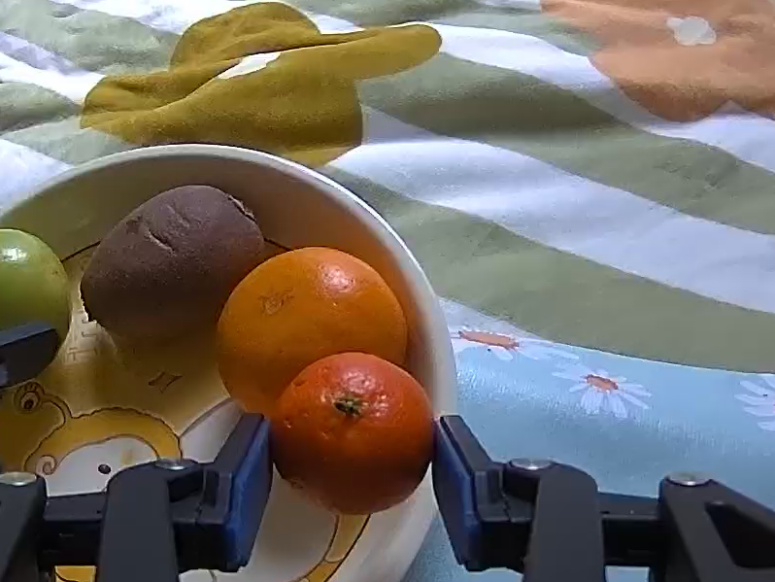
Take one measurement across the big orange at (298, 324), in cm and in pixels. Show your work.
Actual size ≈ 5.4 cm
Opposite edges: (217, 355), (390, 290)
Size in the image = √((390 − 217)² + (355 − 290)²) = 185 px
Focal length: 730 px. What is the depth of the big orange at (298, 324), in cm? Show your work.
Depth = focal length × actual size ÷ size in the image = 730 × 5.4 ÷ 185 = 21.3 cm
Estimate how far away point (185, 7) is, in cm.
67.8
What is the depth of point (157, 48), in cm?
64.9
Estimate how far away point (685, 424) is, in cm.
22.5
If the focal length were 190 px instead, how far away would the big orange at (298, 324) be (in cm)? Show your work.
Depth = focal length × actual size ÷ size in the image = 190 × 5.4 ÷ 185 = 5.5 cm
